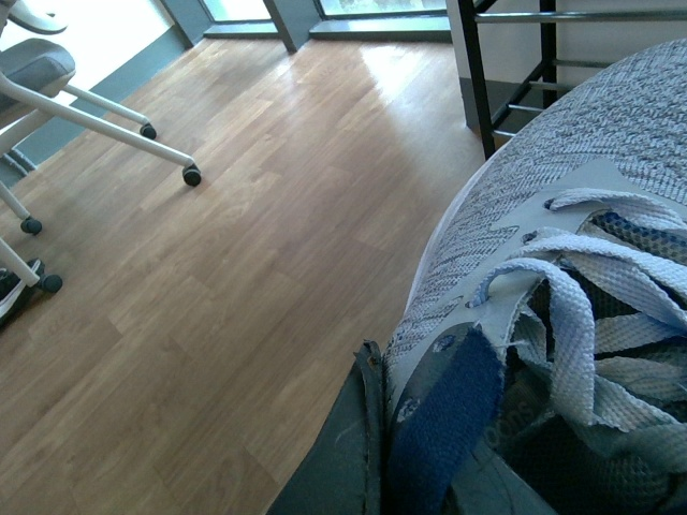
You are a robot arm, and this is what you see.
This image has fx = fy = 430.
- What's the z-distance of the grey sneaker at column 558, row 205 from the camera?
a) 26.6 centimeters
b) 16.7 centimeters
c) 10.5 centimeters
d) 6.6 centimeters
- c
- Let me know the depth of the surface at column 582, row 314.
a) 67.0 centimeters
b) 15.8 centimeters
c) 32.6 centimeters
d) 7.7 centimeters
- d
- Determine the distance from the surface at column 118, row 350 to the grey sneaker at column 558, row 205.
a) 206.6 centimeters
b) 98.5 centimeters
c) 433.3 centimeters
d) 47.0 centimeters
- b
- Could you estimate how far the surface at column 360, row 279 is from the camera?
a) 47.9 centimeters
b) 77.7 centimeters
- b
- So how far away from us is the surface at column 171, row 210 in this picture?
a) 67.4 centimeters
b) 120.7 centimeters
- b
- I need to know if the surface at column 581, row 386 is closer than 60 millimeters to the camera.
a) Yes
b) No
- b
